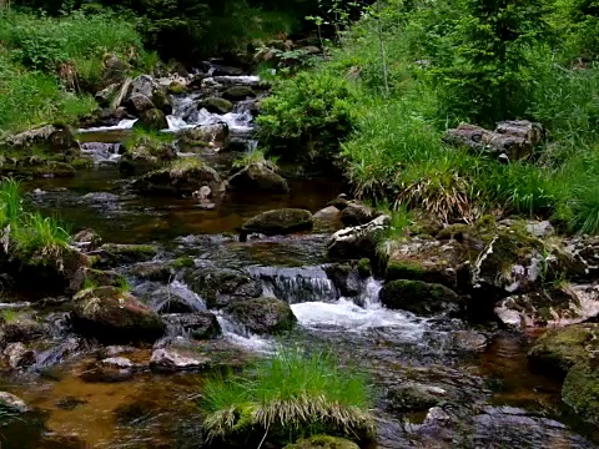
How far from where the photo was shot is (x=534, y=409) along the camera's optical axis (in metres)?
6.07

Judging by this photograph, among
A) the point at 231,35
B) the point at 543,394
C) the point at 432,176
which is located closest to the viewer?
the point at 543,394

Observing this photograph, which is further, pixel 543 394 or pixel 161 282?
pixel 161 282

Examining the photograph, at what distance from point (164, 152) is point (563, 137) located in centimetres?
765

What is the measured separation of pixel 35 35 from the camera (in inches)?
756

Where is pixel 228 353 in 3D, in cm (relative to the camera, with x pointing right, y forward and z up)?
(-68, 713, -124)

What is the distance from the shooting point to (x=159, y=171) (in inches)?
522

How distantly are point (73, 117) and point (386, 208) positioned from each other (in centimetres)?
999

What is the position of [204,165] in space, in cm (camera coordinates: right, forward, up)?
(-172, 1334, 107)

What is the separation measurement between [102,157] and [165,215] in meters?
4.37

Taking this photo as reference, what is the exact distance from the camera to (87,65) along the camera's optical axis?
66.5ft

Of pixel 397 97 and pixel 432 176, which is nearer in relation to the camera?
pixel 432 176

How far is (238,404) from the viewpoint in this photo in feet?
17.6

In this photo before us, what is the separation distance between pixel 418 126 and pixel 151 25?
50.3ft

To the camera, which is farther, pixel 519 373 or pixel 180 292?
pixel 180 292

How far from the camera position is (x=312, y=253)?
972 cm

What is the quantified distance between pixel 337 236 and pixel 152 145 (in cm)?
647

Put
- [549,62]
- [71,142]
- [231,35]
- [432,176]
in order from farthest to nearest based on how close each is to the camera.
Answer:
[231,35] > [71,142] > [549,62] > [432,176]

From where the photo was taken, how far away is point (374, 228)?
9.71 metres

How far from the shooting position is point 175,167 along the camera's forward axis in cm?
1325

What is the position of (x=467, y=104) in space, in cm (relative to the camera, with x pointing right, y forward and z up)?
(271, 1213, 195)

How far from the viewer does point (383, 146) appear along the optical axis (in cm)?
1170

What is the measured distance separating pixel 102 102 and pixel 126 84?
827 mm
